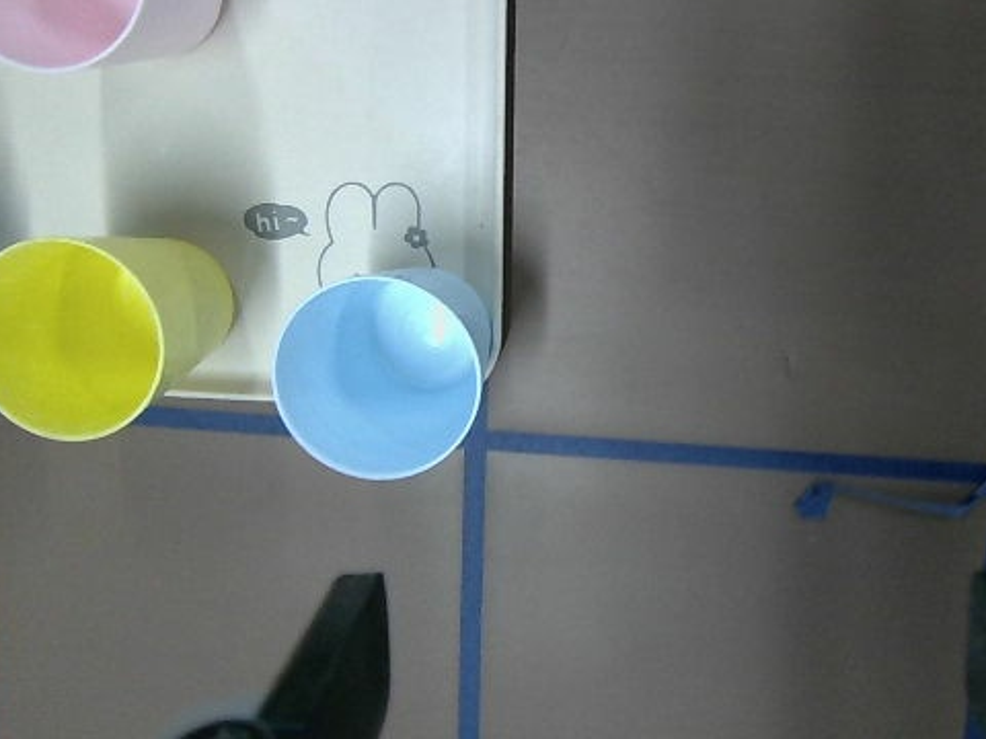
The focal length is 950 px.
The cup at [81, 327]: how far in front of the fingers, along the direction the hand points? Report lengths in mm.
237 millimeters

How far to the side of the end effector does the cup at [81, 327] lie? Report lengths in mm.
left by 237 millimeters

